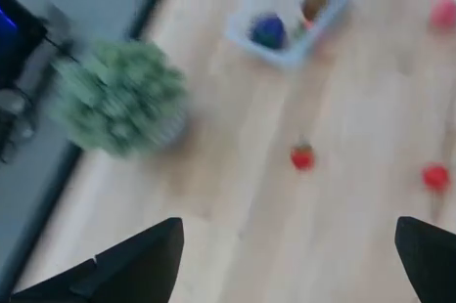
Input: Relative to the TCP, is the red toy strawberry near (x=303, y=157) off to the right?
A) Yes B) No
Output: A
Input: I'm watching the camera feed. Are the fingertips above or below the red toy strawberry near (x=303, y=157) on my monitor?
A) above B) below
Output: B
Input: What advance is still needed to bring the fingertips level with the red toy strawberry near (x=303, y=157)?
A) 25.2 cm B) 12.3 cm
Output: A
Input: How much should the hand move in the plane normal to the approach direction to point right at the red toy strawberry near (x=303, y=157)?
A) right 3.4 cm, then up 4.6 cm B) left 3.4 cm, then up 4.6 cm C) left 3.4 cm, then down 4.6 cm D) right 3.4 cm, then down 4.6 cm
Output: D
